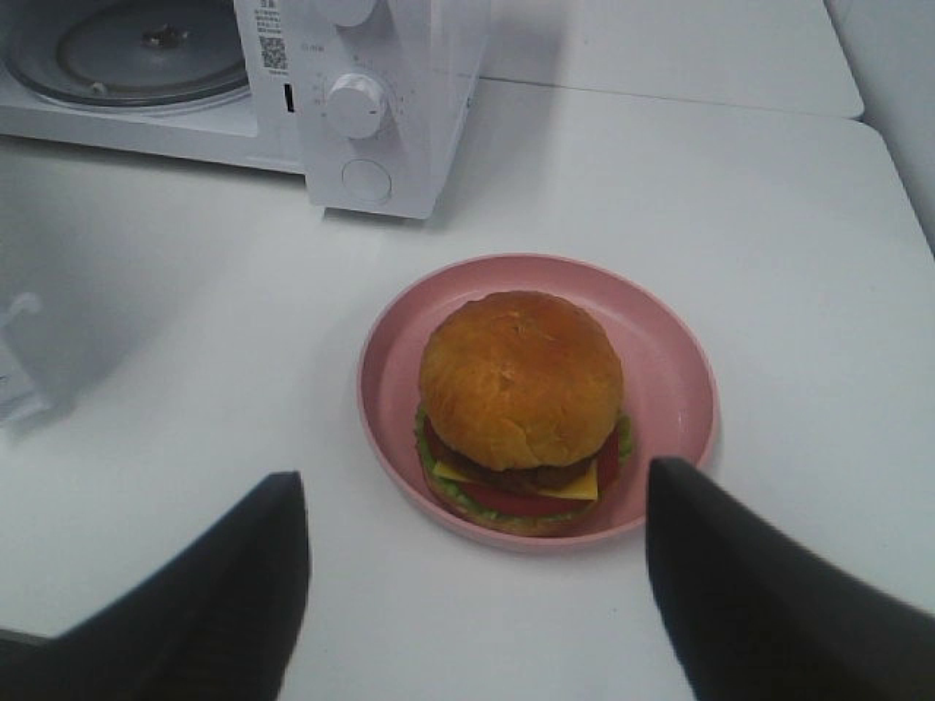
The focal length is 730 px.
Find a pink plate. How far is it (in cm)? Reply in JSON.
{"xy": [669, 402], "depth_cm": 43.6}
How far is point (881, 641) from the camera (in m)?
0.069
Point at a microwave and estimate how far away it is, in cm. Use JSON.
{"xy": [345, 94], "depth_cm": 44.8}
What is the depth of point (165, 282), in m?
0.503
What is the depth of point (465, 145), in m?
0.630
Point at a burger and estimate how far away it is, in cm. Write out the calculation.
Pixel: (523, 441)
Opposite edges: (524, 291), (524, 535)
Size in the image = 535 - 291 = 244 px
Real size ≈ 12.2 cm
Distance from the camera = focal length * real size / size in the image = 730 * 12.2 / 244 = 36.5 cm
